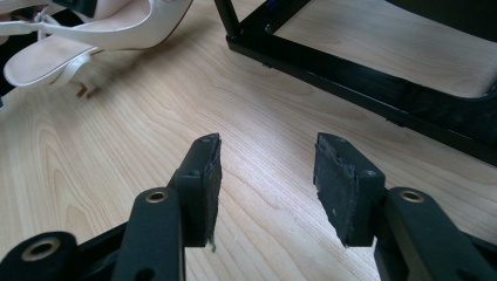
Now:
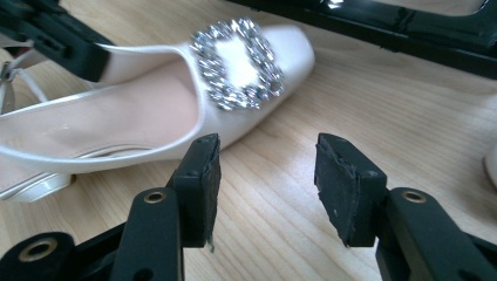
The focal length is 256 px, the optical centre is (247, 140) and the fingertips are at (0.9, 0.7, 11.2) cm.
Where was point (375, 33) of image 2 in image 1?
[381, 105]
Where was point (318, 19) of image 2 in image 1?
[324, 83]
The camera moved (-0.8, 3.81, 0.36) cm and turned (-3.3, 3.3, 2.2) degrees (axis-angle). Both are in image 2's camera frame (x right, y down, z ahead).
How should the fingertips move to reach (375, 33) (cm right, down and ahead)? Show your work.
In image 1: (381, 105)
Lens distortion: small
Without the rotation = (381, 105) rotated by (3.3, -3.3, -2.2) degrees = (362, 86)
Shift in y = 86 - 33 = 53 px
Pixels from centre = 86 - 140 = -54 px
Depth = (focal length * move down - pixels from centre * move ahead) / shift = (256 * 3.81 - (-54) * 0.36) / 53 = (975.36 - (-19.44)) / 53 = 994.8 / 53 = 18.8 cm
Right of the camera = (x - centre x) * depth / focal length = (375 - 247) * 18.8 / 256 = 9.4 cm
Down from the camera = (y - centre y) * depth / focal length = (33 - 140) * 18.8 / 256 = -7.9 cm
From the fingertips = (right, down, depth) - fingertips = (9.4, -7.9, 18.8) - (0.9, 0.7, 11.2) = (8.5, -8.6, 7.6) cm
Would the fingertips close on that exact spot? no
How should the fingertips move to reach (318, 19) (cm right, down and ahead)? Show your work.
In image 1: (324, 83)
Lens distortion: small
Without the rotation = (324, 83) rotated by (3.3, -3.3, -2.2) degrees = (307, 66)
Shift in y = 66 - 19 = 47 px
Pixels from centre = 66 - 140 = -74 px
Depth = (focal length * move down - pixels from centre * move ahead) / shift = (256 * 3.81 - (-74) * 0.36) / 47 = (975.36 - (-26.64)) / 47 = 1002 / 47 = 21.3 cm
Right of the camera = (x - centre x) * depth / focal length = (318 - 247) * 21.3 / 256 = 5.9 cm
Down from the camera = (y - centre y) * depth / focal length = (19 - 140) * 21.3 / 256 = -10.1 cm
From the fingertips = (right, down, depth) - fingertips = (5.9, -10.1, 21.3) - (0.9, 0.7, 11.2) = (5.0, -10.8, 10.1) cm
Would the fingertips close on that exact spot? no
